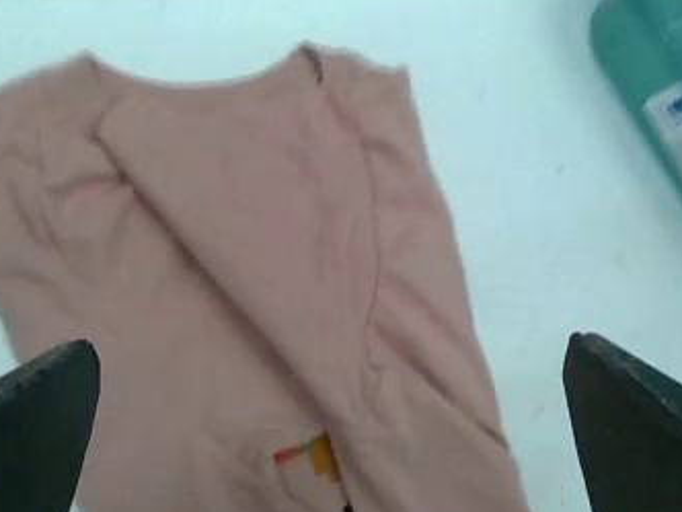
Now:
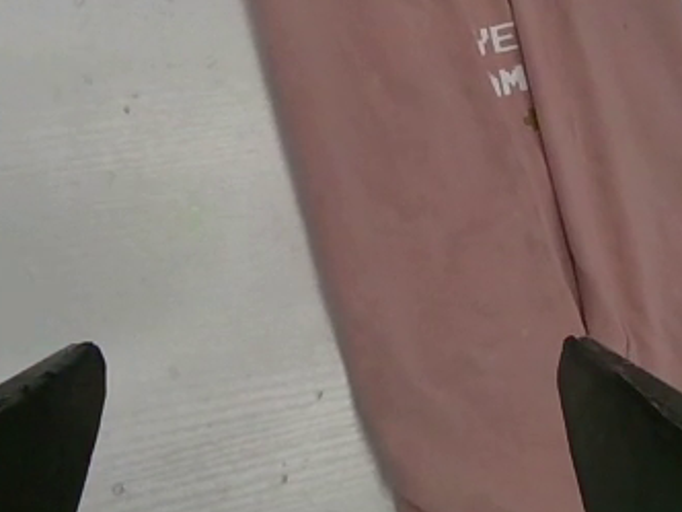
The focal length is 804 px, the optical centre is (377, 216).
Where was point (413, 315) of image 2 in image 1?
out of view
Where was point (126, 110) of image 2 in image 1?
out of view
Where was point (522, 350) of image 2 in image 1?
out of view
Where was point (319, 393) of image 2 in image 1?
out of view
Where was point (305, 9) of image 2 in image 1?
out of view
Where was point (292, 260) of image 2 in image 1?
out of view
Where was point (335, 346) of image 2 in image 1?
out of view
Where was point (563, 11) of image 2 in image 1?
out of view
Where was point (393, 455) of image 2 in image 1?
out of view
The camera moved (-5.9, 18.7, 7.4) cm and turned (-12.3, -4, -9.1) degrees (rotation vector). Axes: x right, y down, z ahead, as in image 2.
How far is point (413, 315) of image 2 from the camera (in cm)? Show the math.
Same point in image 1: out of view, so can't triangulate
Depth by eye ≈ 35.3 cm
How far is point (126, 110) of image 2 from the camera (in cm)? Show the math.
Same point in image 1: out of view, so can't triangulate
Depth by eye ≈ 31.1 cm
